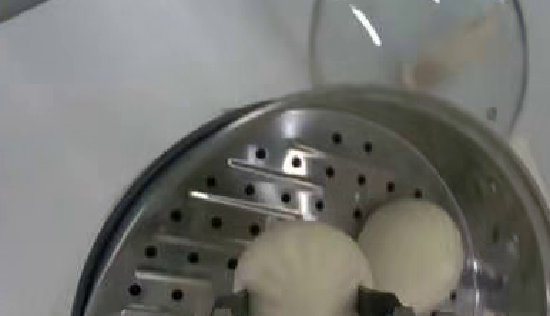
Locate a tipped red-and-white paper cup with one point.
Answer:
Not visible
